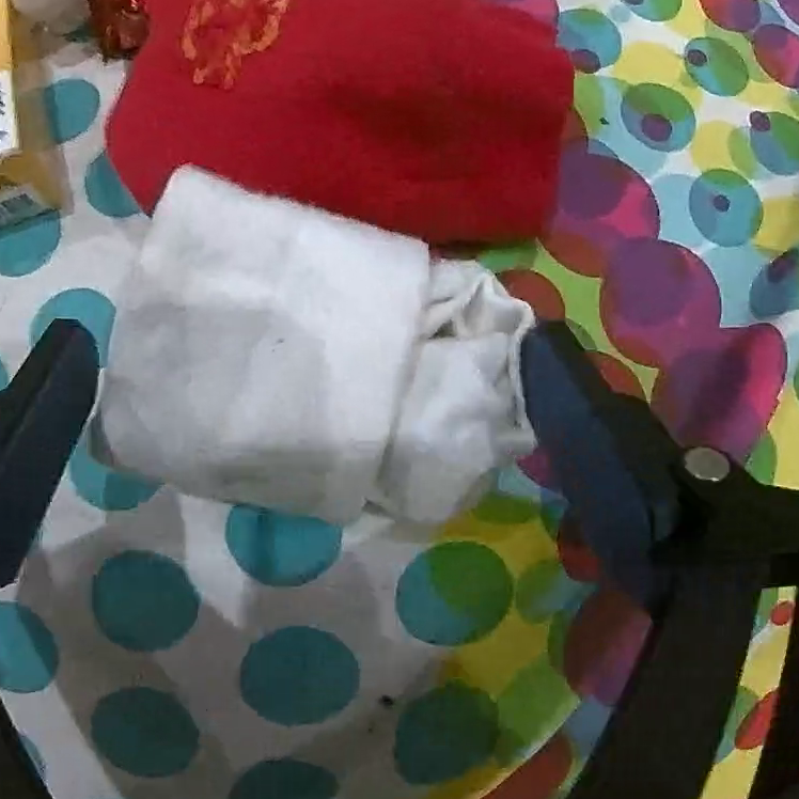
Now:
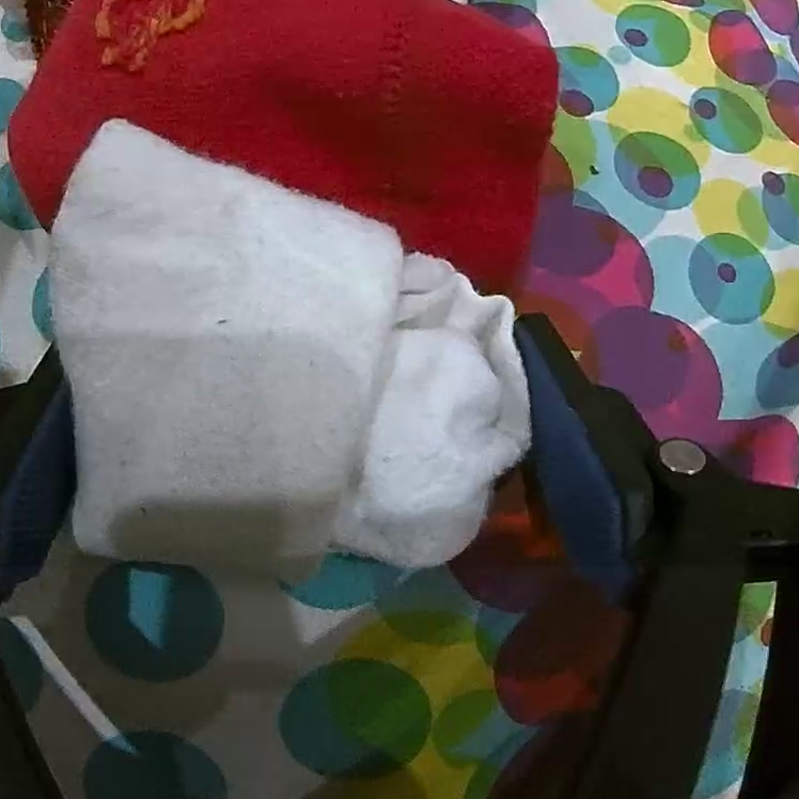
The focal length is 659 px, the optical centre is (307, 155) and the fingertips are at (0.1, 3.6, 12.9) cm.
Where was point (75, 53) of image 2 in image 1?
[164, 72]
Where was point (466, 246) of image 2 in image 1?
[499, 208]
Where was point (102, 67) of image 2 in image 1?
[194, 85]
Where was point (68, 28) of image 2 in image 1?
[153, 47]
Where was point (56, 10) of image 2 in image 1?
[121, 17]
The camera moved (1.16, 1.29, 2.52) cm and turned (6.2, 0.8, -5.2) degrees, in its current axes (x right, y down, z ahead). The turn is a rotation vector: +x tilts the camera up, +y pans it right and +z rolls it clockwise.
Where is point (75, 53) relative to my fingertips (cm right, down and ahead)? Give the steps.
Match in image 1: (164, 72)
Lens distortion: too large to triangulate
Depth by eye ≈ 11.5 cm
Right of the camera ≈ -4.3 cm
Down from the camera ≈ -1.9 cm
From the fingertips = (right, down, depth) - fingertips = (-4.3, -1.9, 11.5) - (0.1, 3.6, 12.9) = (-4.4, -5.5, -1.4) cm
Between the fingers? no
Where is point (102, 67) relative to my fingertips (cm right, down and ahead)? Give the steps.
Match in image 1: (194, 85)
Lens distortion: too large to triangulate
Depth by eye ≈ 11.1 cm
Right of the camera = (x - centre x) · depth / focal length = (102 - 307) · 11.1 / 659 = -3.5 cm
Down from the camera = (y - centre y) · depth / focal length = (67 - 155) · 11.1 / 659 = -1.5 cm
From the fingertips = (right, down, depth) - fingertips = (-3.5, -1.5, 11.1) - (0.1, 3.6, 12.9) = (-3.6, -5.1, -1.8) cm
Between the fingers? no
